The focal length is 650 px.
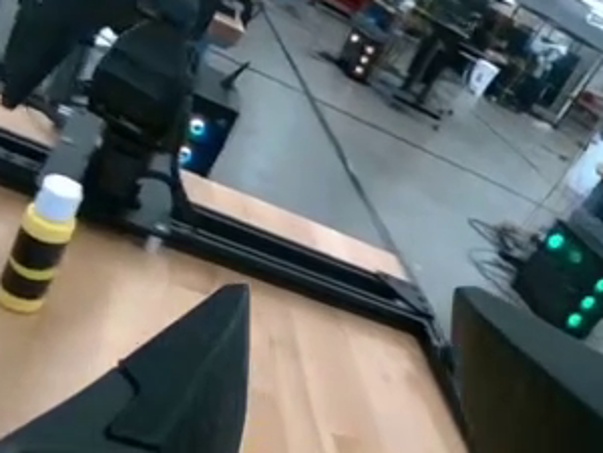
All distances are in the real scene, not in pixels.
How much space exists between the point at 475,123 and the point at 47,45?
561.7cm

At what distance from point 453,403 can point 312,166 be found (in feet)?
10.427

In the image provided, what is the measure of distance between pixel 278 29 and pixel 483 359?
5.972 m

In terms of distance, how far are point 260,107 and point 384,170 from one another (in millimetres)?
932

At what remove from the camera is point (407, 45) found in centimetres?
572.0

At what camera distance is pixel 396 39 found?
569.5cm

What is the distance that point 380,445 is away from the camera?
0.537 metres

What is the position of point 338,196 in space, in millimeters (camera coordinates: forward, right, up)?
(3569, 201, 168)

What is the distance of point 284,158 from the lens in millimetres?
3648

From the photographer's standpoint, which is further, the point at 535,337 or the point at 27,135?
the point at 27,135

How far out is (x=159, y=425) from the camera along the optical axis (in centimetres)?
6.2

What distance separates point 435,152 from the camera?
5239mm

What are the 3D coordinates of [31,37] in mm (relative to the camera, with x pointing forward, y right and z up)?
(329, -139, 97)

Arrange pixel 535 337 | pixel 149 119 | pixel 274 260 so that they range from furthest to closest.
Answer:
pixel 274 260 > pixel 149 119 > pixel 535 337

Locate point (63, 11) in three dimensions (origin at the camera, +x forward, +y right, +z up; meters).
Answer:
(0.323, -0.120, 0.109)

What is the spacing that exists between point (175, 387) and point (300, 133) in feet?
13.665

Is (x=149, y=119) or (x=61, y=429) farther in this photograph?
(x=149, y=119)

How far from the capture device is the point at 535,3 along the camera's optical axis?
543.8cm

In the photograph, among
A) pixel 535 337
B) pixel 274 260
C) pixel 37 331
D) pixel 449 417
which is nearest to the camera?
pixel 535 337

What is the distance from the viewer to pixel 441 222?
4080 mm

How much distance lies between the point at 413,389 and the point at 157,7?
0.442 meters

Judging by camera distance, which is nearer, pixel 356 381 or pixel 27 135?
pixel 356 381

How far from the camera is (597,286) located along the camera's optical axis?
3.240 m
